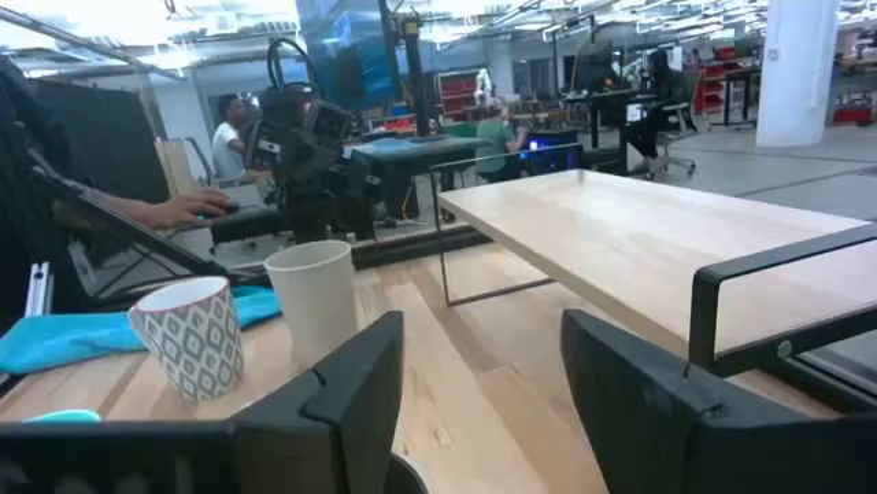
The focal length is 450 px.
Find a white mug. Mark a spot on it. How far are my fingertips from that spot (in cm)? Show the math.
Where the fingertips would meet: pixel (483, 325), depth ~ 10.9 cm
White mug: pixel (184, 316), depth ~ 40.9 cm
Forward = object depth - fingertip depth = 40.9 - 10.9 = 30.0 cm
Right of the fingertips ~ -24.7 cm
Down from the fingertips ~ 4.3 cm
Straight-line distance = sqrt(forward**2 + right**2 + down**2) = sqrt(30.0**2 + (-24.7)**2 + 4.3**2) = 39.1 cm
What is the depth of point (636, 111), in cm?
366.9
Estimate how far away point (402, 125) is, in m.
1.540
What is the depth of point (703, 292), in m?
0.164
